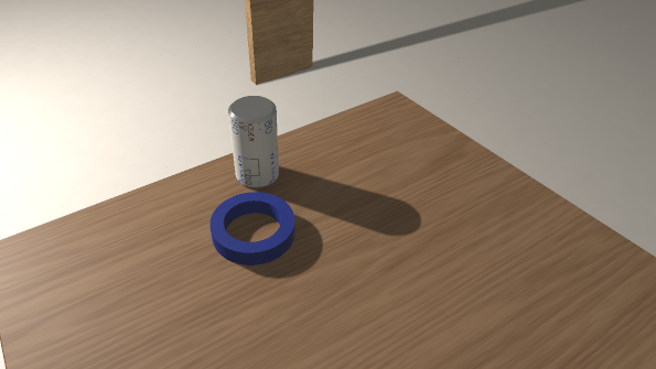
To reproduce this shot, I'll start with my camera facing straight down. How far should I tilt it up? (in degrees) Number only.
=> 49
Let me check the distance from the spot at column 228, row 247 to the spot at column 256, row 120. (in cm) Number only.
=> 17.0
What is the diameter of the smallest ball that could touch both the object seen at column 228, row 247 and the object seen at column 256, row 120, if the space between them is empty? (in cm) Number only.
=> 3.2
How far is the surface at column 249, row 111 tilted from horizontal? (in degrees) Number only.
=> 0
